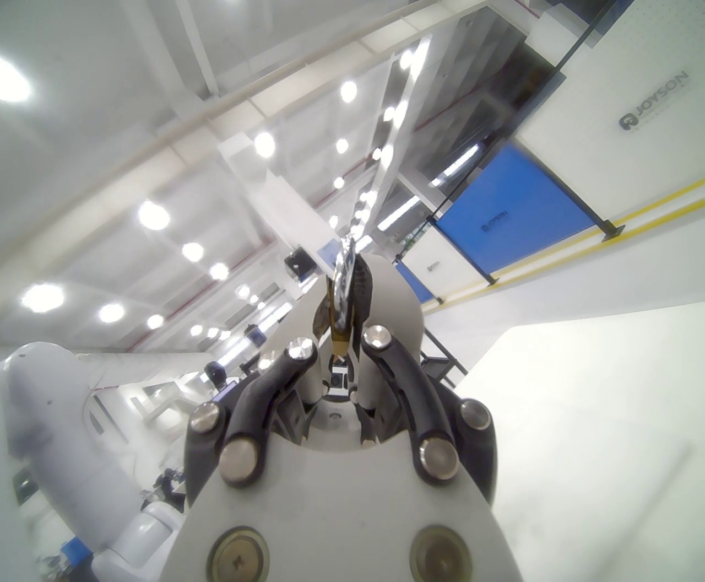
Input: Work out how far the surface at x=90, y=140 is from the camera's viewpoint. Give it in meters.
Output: 1.824m
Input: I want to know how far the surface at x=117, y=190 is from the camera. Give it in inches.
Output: 76.1in
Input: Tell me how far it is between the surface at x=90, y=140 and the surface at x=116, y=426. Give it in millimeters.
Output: 3545mm
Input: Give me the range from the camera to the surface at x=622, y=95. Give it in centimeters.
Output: 131.8cm
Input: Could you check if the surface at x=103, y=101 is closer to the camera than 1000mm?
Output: no
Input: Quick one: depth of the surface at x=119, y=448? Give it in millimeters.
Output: 3177mm
